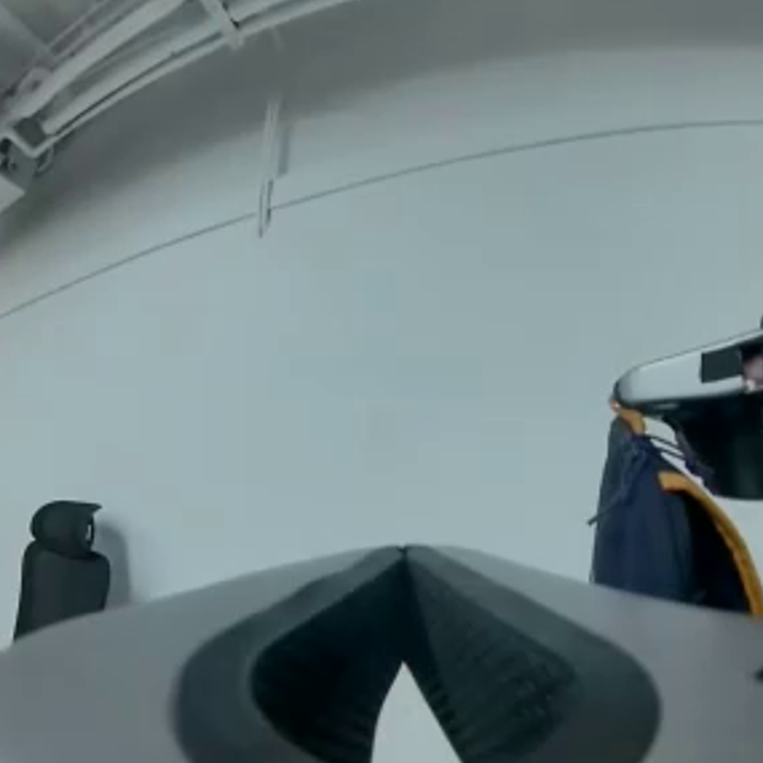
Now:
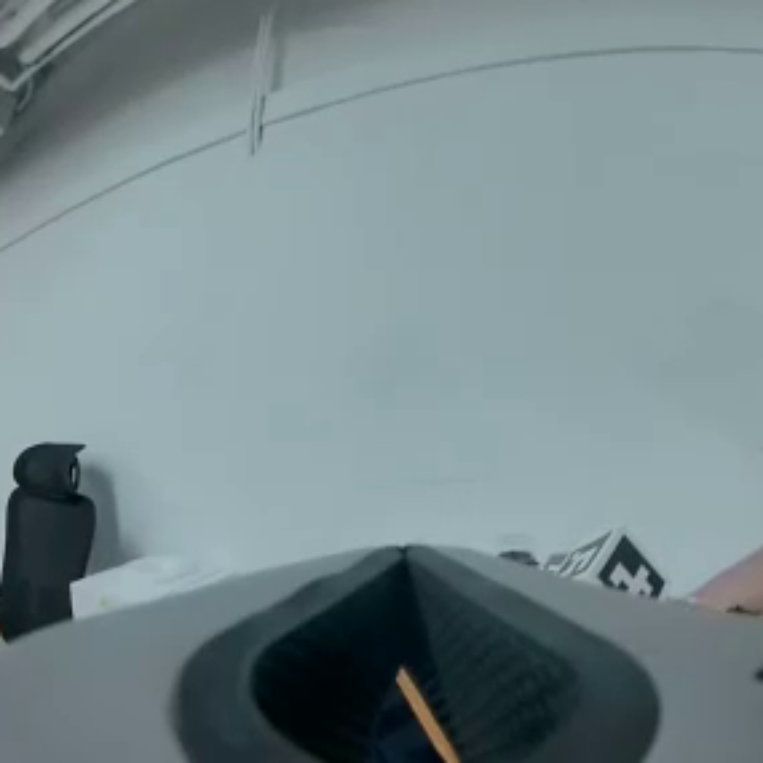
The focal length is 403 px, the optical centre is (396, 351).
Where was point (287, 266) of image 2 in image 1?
[292, 347]
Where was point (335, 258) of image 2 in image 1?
[336, 341]
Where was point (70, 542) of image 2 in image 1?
[85, 597]
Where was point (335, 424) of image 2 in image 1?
[335, 497]
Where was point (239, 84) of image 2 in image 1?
[248, 166]
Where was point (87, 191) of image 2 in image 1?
[104, 260]
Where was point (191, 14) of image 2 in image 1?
[204, 92]
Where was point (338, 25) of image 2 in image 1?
[340, 111]
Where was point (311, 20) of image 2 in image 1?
[315, 105]
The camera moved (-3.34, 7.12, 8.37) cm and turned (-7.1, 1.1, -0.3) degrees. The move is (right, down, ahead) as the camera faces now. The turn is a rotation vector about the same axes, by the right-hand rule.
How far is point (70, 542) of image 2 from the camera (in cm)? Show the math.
Same point in image 1: (85, 597)
Lens distortion: too large to triangulate
Depth by eye ≈ 86.0 cm
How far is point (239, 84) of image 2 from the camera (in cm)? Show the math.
Same point in image 1: (248, 166)
Lens distortion: too large to triangulate
Depth by eye ≈ 128.0 cm
